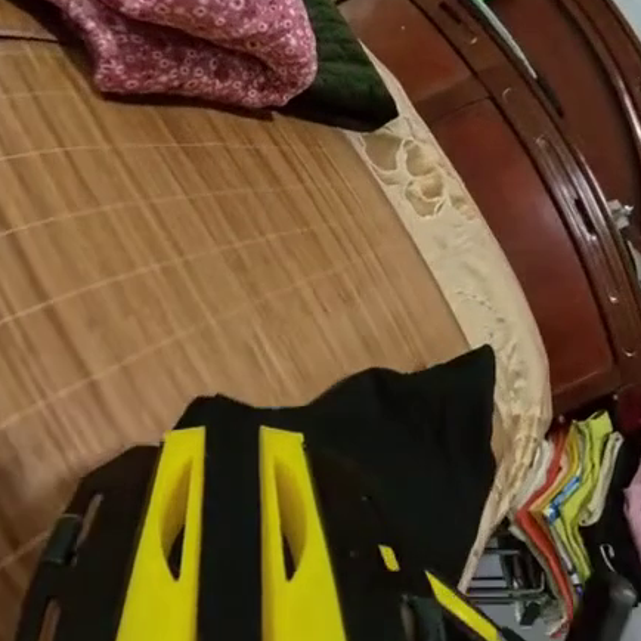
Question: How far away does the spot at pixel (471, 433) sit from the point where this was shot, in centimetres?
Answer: 55.2 centimetres.

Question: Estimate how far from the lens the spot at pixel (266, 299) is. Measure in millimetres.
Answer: 456 millimetres.

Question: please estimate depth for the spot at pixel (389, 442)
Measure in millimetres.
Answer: 457 millimetres.

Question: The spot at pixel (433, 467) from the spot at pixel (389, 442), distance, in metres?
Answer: 0.097 metres.

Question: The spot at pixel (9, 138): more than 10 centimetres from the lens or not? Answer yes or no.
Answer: Yes.

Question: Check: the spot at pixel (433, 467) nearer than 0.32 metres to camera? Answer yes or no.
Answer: No.

